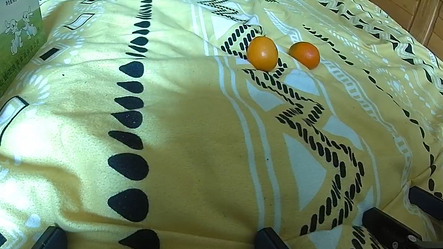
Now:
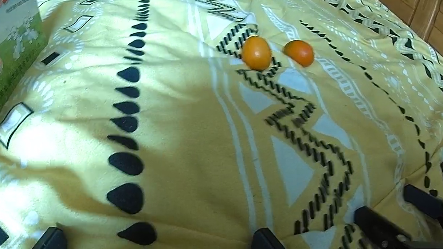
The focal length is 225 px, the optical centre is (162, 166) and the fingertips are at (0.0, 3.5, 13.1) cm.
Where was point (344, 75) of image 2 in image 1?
[350, 78]
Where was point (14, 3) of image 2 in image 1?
out of view
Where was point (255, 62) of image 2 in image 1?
[261, 63]
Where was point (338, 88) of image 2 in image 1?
[344, 90]
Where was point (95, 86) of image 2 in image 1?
[95, 80]
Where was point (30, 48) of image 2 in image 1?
[28, 44]
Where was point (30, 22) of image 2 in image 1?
[29, 17]
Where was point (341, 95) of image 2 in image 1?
[348, 97]
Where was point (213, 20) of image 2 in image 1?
[217, 20]
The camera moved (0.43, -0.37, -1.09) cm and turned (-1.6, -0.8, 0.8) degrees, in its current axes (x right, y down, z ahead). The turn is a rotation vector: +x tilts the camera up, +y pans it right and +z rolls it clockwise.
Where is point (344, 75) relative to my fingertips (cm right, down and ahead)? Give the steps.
In image 1: (350, 78)
Lens distortion: too large to triangulate
Depth ≈ 18.0 cm
Right of the camera ≈ 21.3 cm
Down from the camera ≈ -10.6 cm
From the fingertips = (right, down, depth) - fingertips = (21.3, -10.6, 18.0) - (0.0, 3.5, 13.1) = (21.3, -14.1, 4.9) cm
If I closed now, would that point be between the fingertips? no
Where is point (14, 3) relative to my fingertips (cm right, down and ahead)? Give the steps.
In image 1: out of view, so can't triangulate
Depth ≈ 14.3 cm
Right of the camera ≈ -15.0 cm
Down from the camera ≈ -16.5 cm
From the fingertips = (right, down, depth) - fingertips = (-15.0, -16.5, 14.3) - (0.0, 3.5, 13.1) = (-15.0, -20.0, 1.2) cm
If I closed now, would that point be between the fingertips? no
